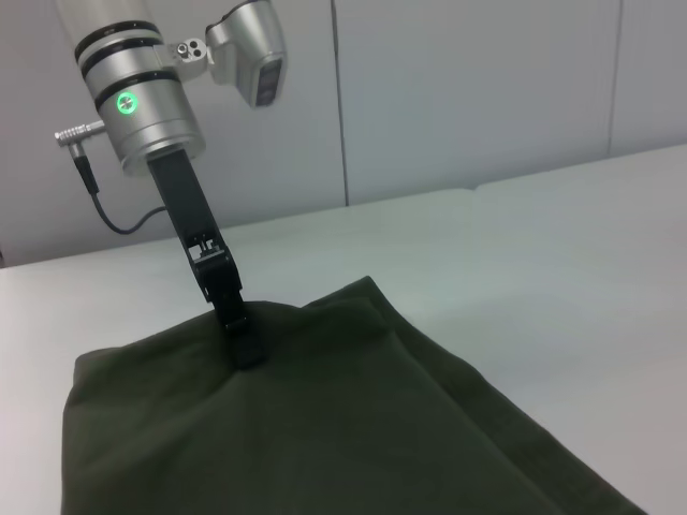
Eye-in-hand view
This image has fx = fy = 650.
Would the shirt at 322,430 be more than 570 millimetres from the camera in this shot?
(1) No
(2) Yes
(1)

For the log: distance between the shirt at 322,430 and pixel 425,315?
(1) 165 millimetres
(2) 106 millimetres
(1)

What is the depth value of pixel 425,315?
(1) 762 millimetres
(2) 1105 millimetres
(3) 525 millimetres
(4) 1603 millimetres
(3)

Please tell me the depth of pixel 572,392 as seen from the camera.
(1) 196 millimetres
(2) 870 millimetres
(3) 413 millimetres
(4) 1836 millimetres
(3)

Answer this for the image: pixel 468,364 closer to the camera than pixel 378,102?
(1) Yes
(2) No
(1)

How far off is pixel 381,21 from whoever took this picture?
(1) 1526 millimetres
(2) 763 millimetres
(2)

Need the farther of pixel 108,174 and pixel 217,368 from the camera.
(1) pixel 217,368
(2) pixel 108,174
(2)

